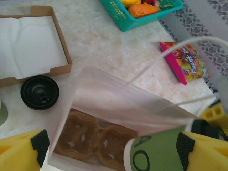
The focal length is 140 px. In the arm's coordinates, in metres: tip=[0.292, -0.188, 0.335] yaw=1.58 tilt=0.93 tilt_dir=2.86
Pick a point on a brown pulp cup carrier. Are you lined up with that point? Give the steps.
Brown pulp cup carrier: at (92, 137)
Going straight down, the gripper lands at: (68, 145)
Gap right in the image ≈ 0.058 m
Gap up in the image ≈ 0.022 m
Image right, in the arm's axes = (cos(yaw), sin(yaw)) = (cos(1.58), sin(1.58)) = (-0.009, 1.000)
Image up, in the arm's axes = (-sin(yaw), cos(yaw)) = (-1.000, -0.009)
Move = gap right * image right + gap up * image up = 0.058 * (-0.009, 1.000) + 0.022 * (-1.000, -0.009) = (-0.023, 0.058) m
Goal = tip + move = (0.292, -0.188) + (-0.023, 0.058) = (0.269, -0.130) m
Distance to move = sqrt((-0.023)^2 + 0.058^2) = 0.062 m
Lined up (within 0.02 m)? 0.062 >= 0.02, so no
